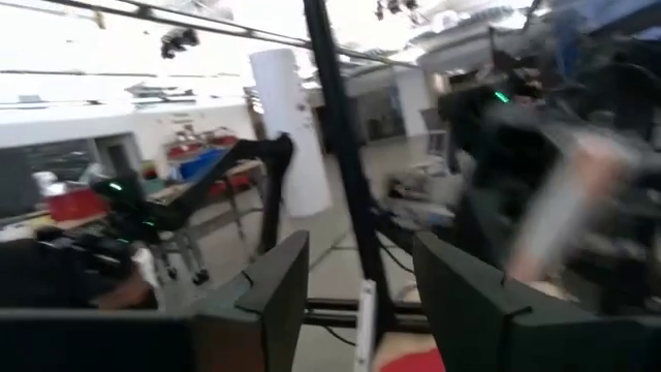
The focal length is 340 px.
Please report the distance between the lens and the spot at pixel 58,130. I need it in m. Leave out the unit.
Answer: 4.58
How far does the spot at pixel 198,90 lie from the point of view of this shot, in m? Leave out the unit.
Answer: 5.36
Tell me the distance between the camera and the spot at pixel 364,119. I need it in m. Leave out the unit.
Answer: 5.41
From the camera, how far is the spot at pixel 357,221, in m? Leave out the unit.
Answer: 0.58
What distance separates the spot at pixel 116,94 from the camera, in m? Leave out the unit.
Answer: 4.92
